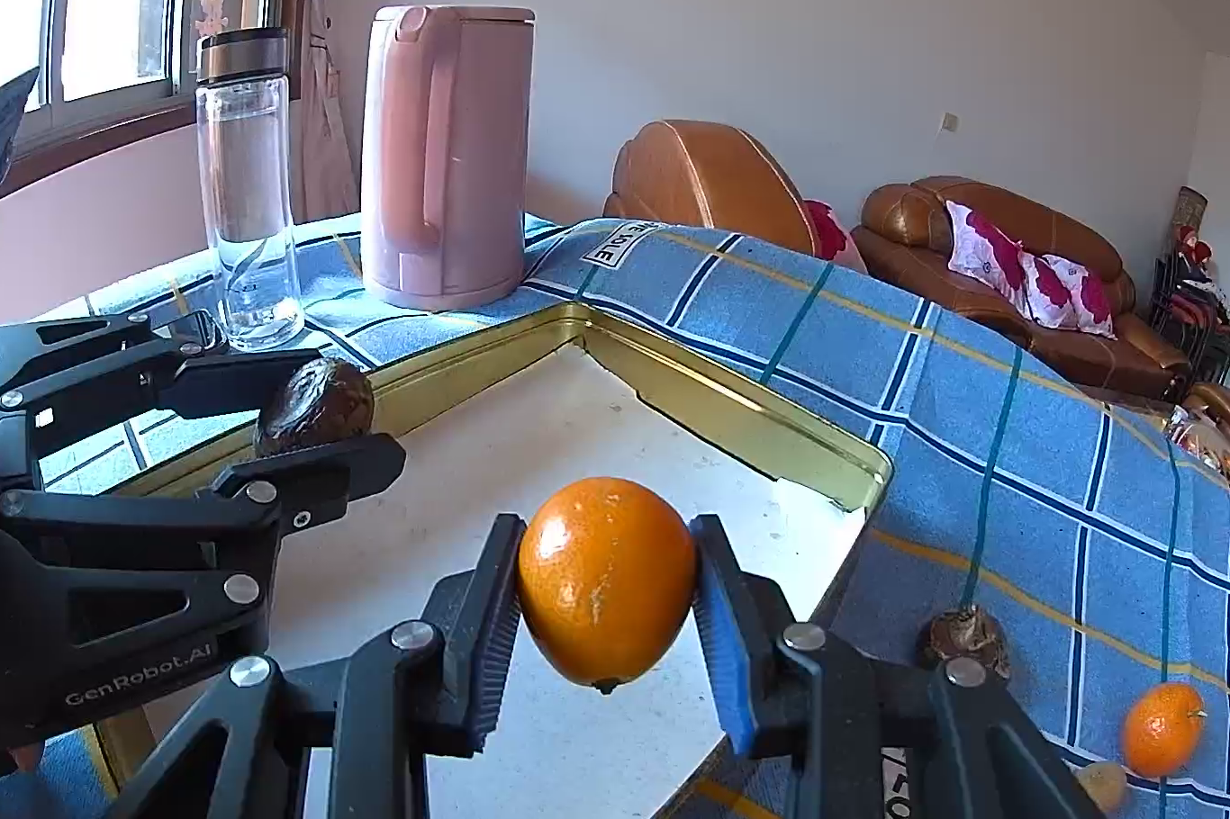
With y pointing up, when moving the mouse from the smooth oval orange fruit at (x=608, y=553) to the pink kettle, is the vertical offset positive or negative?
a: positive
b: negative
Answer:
a
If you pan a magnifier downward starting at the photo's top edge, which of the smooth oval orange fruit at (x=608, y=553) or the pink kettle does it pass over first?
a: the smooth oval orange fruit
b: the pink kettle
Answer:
b
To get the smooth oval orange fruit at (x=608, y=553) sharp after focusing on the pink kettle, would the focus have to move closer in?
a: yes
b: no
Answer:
a
